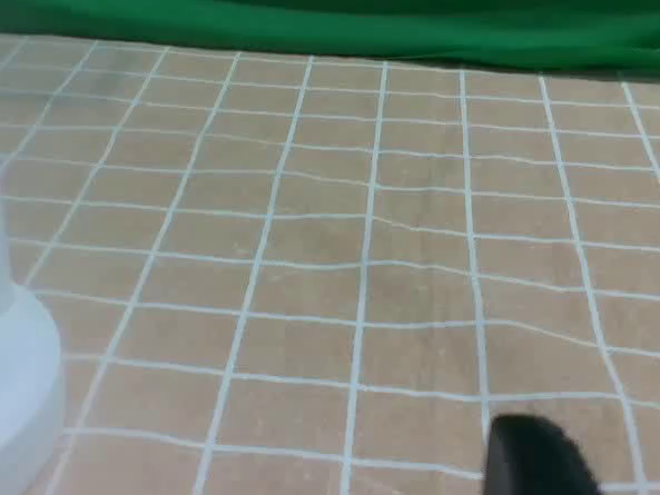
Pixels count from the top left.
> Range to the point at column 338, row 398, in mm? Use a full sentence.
In camera coordinates, the point at column 338, row 398 has a depth of 368 millimeters.
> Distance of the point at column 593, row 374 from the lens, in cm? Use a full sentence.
The point at column 593, row 374 appears at a camera distance of 38.5 centimeters.
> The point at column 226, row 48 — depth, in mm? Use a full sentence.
In camera coordinates, the point at column 226, row 48 has a depth of 646 millimeters.
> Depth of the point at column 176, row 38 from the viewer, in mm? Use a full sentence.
Along the camera's viewing axis, the point at column 176, row 38 is 647 millimeters out.
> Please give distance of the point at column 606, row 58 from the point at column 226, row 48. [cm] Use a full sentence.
The Euclidean distance from the point at column 606, row 58 to the point at column 226, row 48 measures 23.7 centimeters.
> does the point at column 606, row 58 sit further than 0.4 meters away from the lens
Yes.
